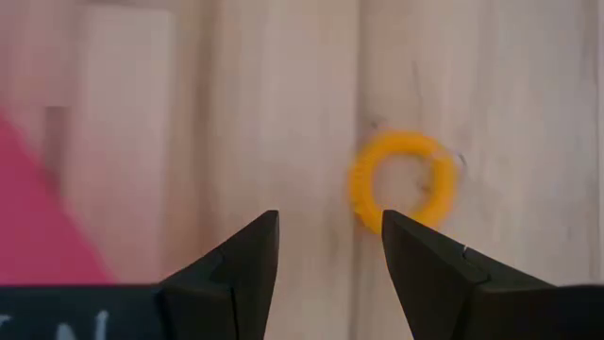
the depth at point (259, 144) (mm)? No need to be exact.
I'd estimate 155 millimeters.

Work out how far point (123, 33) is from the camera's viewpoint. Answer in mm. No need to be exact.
Maybe 151 millimeters.

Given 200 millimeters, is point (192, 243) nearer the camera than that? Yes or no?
Yes.

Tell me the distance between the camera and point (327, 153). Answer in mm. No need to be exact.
The camera is 159 millimeters from point (327, 153).

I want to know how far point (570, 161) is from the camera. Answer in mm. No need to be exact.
Close to 176 millimeters.

